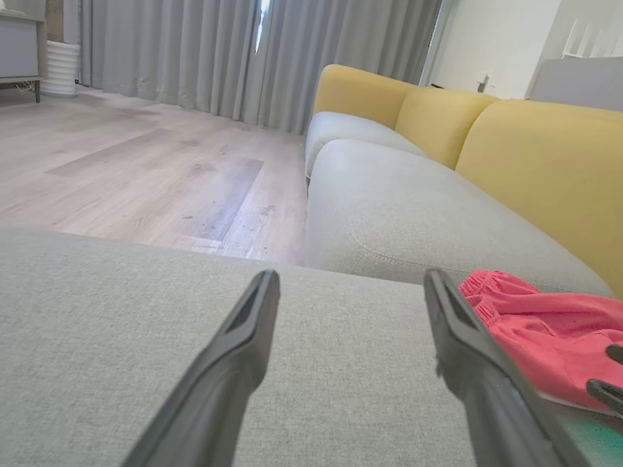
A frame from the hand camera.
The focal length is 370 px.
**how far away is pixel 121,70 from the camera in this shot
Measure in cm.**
approximately 336.5 cm

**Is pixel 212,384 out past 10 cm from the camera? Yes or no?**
no

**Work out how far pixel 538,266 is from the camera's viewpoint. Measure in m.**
approximately 0.623 m

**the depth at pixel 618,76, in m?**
approximately 1.153 m

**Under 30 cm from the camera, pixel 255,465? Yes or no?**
yes

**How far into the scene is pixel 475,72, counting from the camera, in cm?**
approximately 224.1 cm

